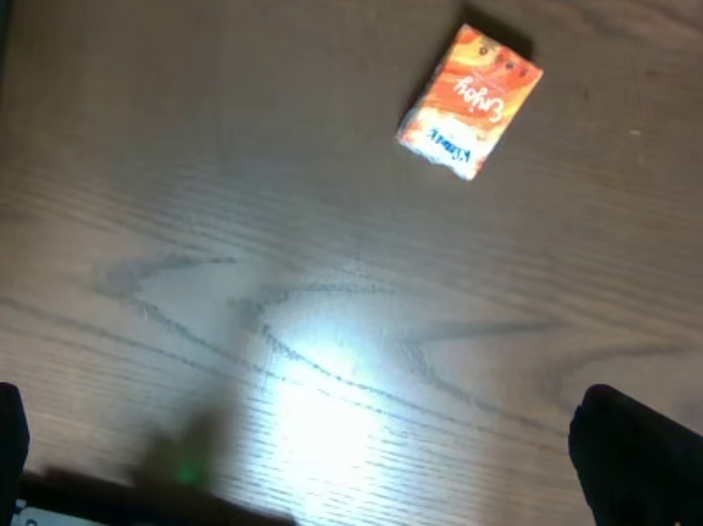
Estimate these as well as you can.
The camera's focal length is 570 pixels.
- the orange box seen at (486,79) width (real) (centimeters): 4.9
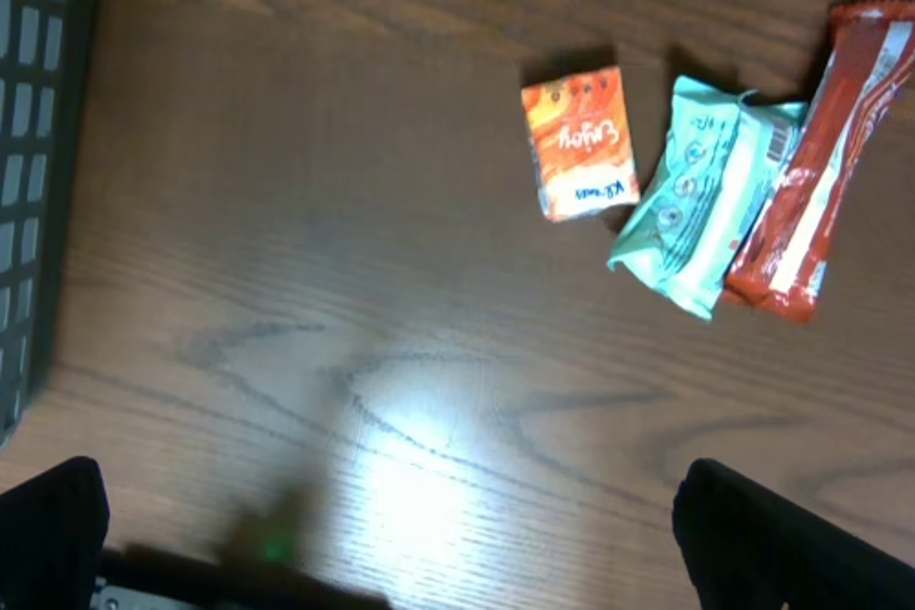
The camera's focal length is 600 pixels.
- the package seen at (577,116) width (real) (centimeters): 5.0
